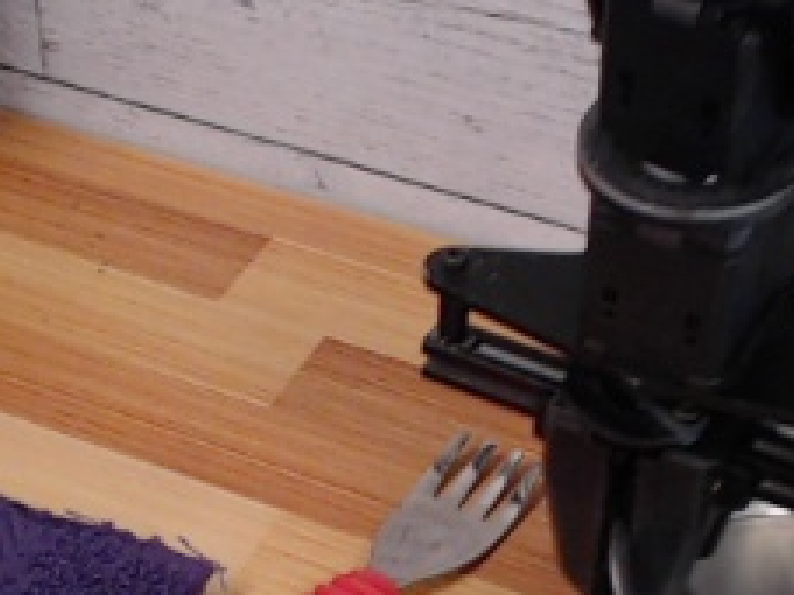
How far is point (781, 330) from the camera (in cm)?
40.6
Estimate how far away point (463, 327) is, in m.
0.431
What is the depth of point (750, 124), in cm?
35.4
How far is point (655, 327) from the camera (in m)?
0.391
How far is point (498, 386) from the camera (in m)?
0.433
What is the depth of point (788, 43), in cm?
35.1
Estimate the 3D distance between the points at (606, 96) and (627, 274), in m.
0.036
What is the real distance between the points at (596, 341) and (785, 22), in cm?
7.5
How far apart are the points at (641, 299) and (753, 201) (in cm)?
3.4
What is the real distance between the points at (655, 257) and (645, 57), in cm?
4.0
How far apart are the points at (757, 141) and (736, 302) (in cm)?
3.3
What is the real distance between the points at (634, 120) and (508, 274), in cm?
6.2
